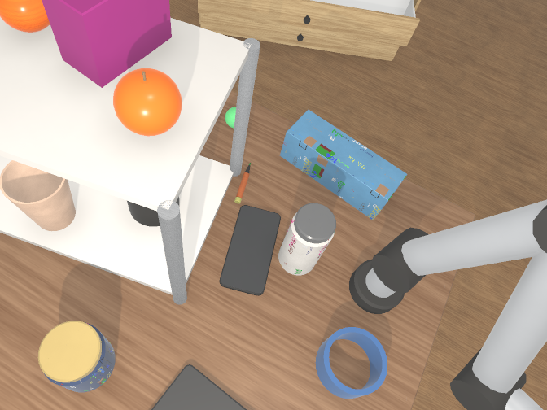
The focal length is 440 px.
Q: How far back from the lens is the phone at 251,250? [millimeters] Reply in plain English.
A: That's 707 mm.
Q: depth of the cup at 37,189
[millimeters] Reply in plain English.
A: Depth: 657 mm.
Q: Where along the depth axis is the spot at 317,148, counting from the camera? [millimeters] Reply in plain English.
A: It's about 746 mm away.
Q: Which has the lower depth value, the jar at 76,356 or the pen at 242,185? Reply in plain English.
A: The jar is closest.
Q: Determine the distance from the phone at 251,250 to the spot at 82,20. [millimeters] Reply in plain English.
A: The distance is about 421 mm.
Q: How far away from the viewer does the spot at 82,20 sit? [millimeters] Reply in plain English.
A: Close to 394 mm.
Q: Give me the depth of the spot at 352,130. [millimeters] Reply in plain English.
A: The spot at 352,130 sits about 1723 mm away.
